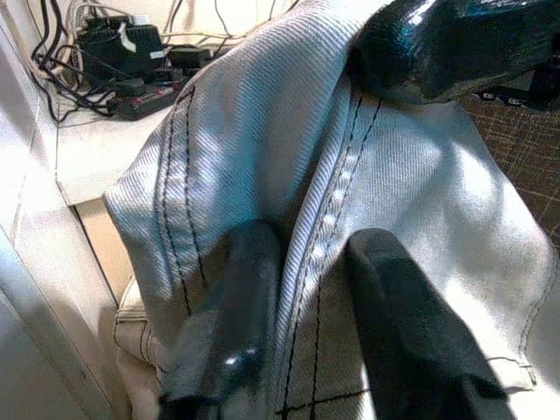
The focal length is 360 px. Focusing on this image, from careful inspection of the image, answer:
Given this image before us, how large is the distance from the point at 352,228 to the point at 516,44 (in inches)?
2.33

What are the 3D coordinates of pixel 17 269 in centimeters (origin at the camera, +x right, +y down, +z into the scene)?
(-14.3, 3.3, 19.0)

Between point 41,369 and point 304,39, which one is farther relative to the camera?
point 41,369

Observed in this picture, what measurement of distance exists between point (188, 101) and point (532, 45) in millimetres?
88

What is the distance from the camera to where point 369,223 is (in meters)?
0.100

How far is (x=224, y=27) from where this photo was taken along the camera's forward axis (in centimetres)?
81.7

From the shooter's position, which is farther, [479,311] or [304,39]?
[479,311]

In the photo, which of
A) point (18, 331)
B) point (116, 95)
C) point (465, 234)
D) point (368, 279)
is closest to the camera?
point (368, 279)

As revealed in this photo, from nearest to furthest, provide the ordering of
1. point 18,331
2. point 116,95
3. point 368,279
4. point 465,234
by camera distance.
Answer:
1. point 368,279
2. point 465,234
3. point 18,331
4. point 116,95

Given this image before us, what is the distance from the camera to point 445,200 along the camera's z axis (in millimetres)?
114

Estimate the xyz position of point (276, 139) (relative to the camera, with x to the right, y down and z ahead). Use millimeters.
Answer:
(-2, -18, 91)

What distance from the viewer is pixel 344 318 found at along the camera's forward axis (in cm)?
9.1

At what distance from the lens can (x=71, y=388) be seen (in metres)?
0.251

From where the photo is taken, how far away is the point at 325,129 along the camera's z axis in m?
0.088

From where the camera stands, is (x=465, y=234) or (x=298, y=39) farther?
(x=465, y=234)

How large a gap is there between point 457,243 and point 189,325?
0.310ft

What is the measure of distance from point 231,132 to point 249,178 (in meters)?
0.013

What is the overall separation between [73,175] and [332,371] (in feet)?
1.339

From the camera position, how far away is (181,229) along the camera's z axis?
95 millimetres

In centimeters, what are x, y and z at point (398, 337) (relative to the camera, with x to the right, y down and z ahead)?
(2.0, 2.2, 6.1)

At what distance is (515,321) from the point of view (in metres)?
0.138

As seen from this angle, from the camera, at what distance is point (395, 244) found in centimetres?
8.9

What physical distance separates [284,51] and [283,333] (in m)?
0.067
